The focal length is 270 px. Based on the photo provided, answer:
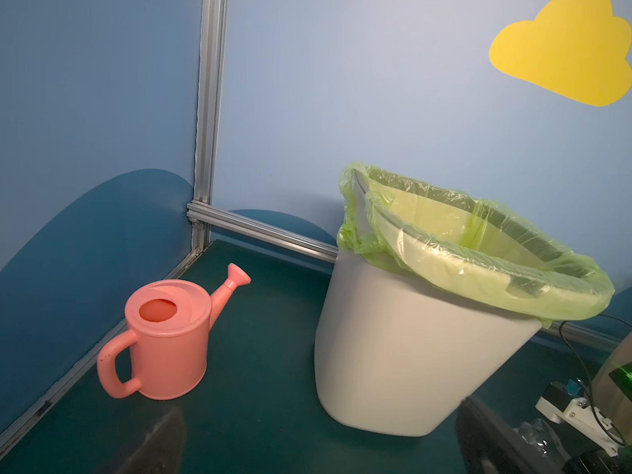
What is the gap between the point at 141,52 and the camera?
39.0 centimetres

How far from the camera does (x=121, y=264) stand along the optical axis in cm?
43.4

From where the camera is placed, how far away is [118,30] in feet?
1.141

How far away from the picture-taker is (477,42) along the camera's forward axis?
0.486 m

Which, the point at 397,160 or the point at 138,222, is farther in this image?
the point at 397,160

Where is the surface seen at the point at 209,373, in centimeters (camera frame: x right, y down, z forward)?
(-15.6, 18.7, 38.1)

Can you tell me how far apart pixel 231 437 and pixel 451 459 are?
32.0 cm

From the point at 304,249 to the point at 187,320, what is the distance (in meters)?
0.341

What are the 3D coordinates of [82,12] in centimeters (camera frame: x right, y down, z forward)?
(-24.2, -21.6, 30.0)

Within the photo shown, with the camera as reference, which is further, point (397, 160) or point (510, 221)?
point (397, 160)

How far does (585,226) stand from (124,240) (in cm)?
90.1

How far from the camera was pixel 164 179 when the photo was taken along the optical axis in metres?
0.507

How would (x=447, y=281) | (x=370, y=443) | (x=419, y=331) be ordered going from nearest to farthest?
1. (x=447, y=281)
2. (x=419, y=331)
3. (x=370, y=443)

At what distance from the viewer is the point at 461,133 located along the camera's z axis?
0.544 meters

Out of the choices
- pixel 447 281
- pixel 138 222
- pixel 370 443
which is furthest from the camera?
pixel 138 222

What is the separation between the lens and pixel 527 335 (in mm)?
279

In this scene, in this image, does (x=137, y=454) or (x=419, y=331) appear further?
(x=419, y=331)

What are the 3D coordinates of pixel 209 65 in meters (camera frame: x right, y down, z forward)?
(-0.200, -0.296, 0.532)

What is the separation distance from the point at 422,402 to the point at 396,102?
1.571 feet

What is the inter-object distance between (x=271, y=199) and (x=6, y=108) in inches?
16.99

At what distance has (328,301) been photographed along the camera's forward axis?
1.366ft

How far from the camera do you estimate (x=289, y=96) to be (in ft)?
1.815

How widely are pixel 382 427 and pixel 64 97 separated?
1.733ft
